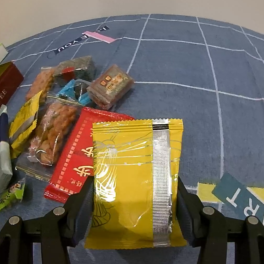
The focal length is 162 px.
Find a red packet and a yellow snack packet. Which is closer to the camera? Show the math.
Red packet: at (73, 159), depth ≈ 14.6 cm
Yellow snack packet: at (136, 170), depth ≈ 10.4 cm
Compare the depths: 10.4 < 14.6
Answer: yellow snack packet
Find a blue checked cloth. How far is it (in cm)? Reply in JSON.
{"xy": [238, 117], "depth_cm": 16.1}
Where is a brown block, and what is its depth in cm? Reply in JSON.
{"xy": [112, 85], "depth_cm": 17.3}
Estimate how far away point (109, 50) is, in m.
0.258
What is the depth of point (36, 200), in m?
0.143
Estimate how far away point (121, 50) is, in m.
0.252
